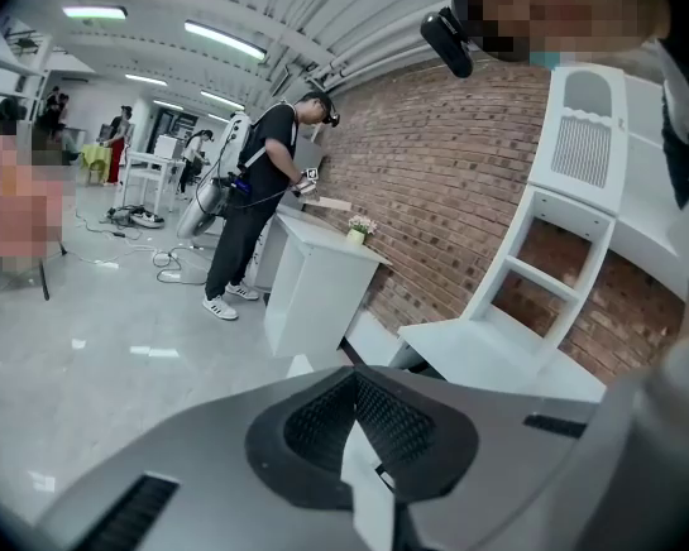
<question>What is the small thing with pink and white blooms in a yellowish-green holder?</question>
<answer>It is a little potted bunch of flowers.</answer>
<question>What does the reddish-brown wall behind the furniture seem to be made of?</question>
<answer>It seems to be made of brick.</answer>
<question>Depth estimate for point 178,211, please. Answer in centimetres.</question>
<answer>Around 238.8 centimetres</answer>
<question>From where the camera stands, is point 445,360 or point 276,245 closer?</question>
<answer>Point 445,360</answer>
<question>How much distance separates the camera from the white cabinet near 314,282? Answer in centimetres.</question>
<answer>Around 92.9 centimetres</answer>
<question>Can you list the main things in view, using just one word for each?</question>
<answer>People, wall, flowers, furniture, lights, cables, floor, gripper</answer>
